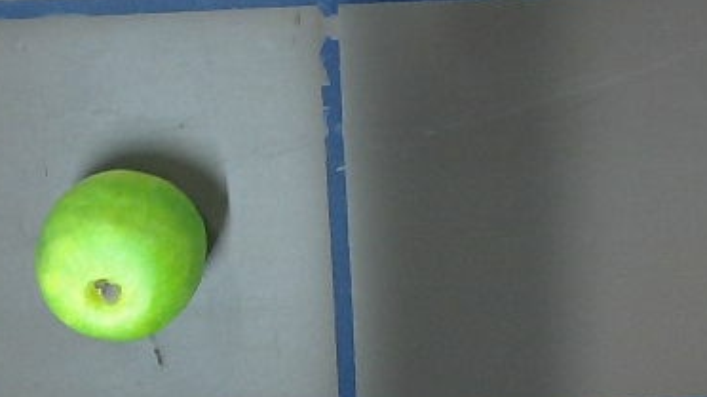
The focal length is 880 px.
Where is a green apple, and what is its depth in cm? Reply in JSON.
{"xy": [120, 257], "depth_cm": 39.9}
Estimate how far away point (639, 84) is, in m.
0.45
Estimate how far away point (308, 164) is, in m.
0.46
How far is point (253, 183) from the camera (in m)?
0.46
